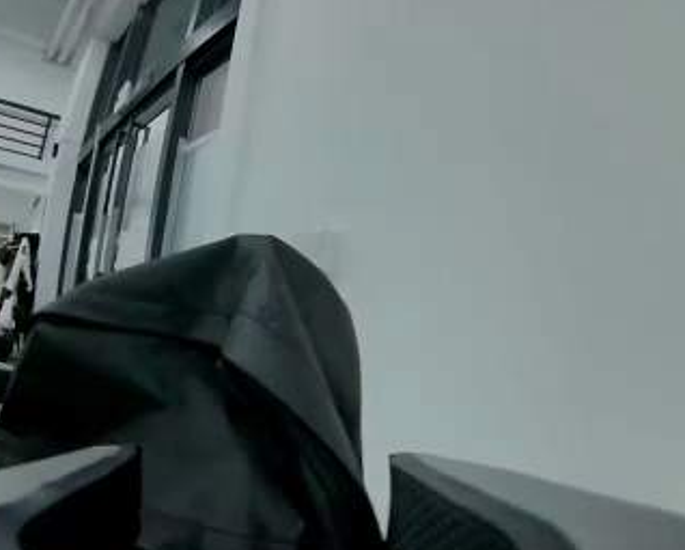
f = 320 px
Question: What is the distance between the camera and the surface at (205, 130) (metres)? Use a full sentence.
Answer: The distance from the camera to the surface at (205, 130) is 1.775 metres.

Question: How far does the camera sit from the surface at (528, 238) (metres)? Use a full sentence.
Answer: The distance between the lens and the surface at (528, 238) is 0.513 metres.

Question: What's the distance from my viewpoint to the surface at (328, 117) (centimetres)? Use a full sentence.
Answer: From the viewpoint of this photo, the surface at (328, 117) is 76.1 centimetres away.

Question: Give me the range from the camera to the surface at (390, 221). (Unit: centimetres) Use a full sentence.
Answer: Relative to the camera, the surface at (390, 221) sits at a depth of 64.3 centimetres.

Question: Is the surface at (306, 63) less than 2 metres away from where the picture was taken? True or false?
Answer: True.

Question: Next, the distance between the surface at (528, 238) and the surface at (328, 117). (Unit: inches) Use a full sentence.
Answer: The surface at (328, 117) lies at a distance from the surface at (528, 238) of about 20.3 inches.

